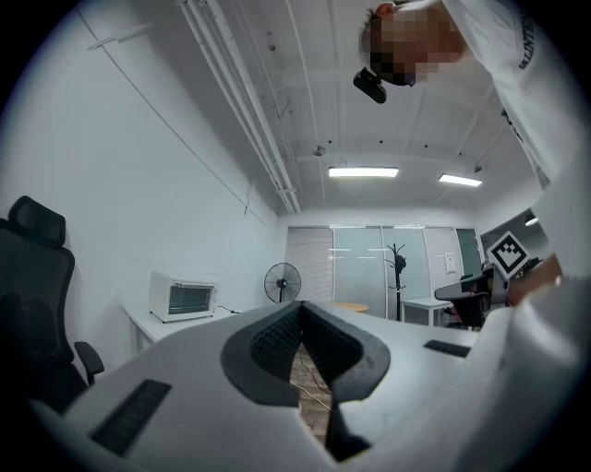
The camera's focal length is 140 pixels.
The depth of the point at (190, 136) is 100.8 cm.
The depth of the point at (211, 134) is 128.3 cm.
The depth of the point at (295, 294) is 257.0 cm.
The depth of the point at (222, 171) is 153.0 cm.
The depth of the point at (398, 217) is 287.3 cm.
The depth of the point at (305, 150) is 272.0 cm.
